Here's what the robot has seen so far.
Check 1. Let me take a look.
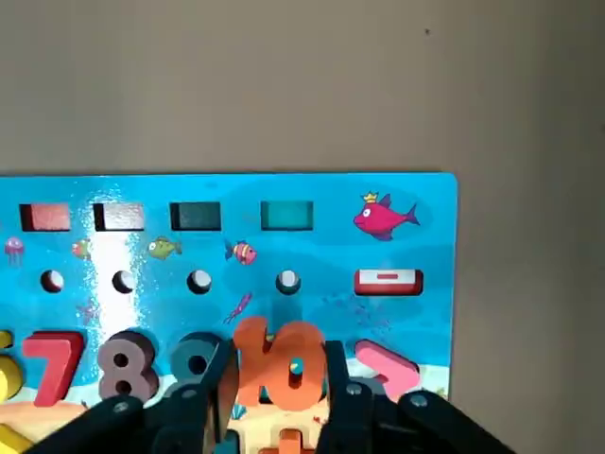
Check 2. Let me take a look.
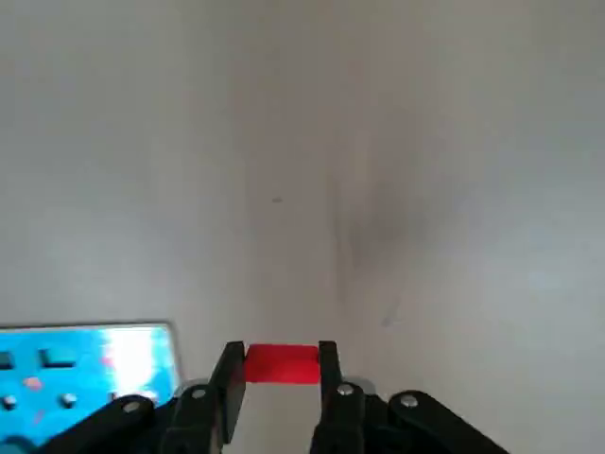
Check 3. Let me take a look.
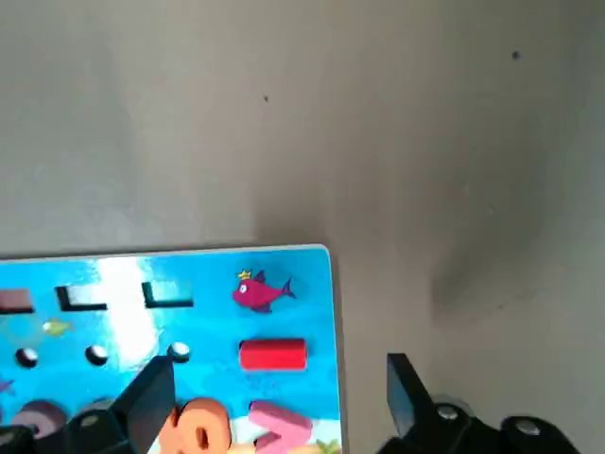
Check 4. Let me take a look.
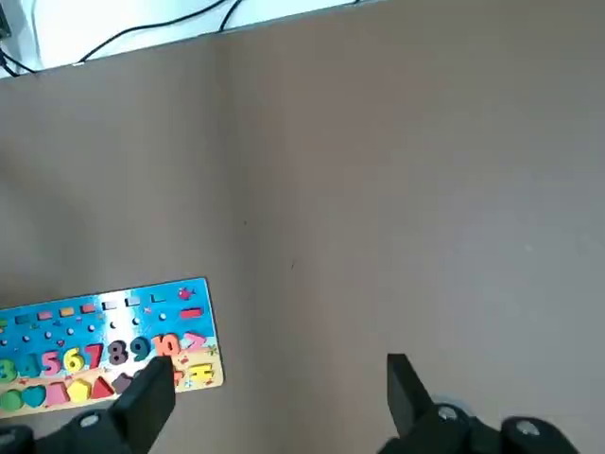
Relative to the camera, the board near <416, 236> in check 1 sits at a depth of 180 millimeters.
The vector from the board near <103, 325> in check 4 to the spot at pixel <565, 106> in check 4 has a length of 808 millimeters.
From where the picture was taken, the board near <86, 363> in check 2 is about 250 millimeters away.
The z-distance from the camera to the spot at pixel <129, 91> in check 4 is 587 millimeters.
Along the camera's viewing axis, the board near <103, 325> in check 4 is 598 millimeters out.
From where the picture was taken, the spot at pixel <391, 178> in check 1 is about 177 millimeters away.
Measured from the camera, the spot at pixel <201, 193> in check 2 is 222 millimeters away.
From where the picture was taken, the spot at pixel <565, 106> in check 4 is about 554 millimeters away.
